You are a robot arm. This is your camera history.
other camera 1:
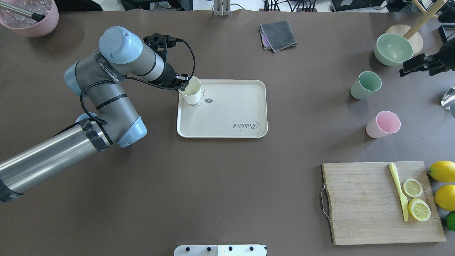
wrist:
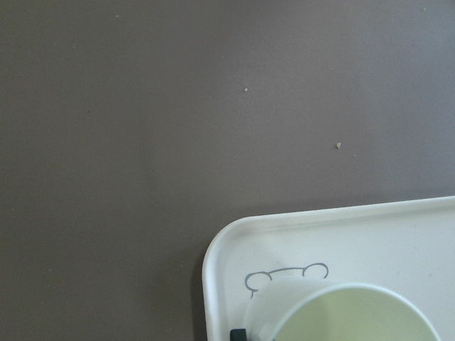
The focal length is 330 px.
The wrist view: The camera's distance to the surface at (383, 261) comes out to 0.242 meters.
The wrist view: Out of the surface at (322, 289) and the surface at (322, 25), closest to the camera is the surface at (322, 289).
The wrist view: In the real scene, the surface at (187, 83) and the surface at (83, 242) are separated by 0.128 meters, point to point.
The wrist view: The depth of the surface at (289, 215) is 0.224 meters.
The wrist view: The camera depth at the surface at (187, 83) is 0.239 meters.
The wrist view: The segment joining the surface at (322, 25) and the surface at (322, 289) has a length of 0.211 meters.
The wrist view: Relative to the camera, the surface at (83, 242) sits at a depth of 0.201 meters.
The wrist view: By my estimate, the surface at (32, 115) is 0.210 meters from the camera.
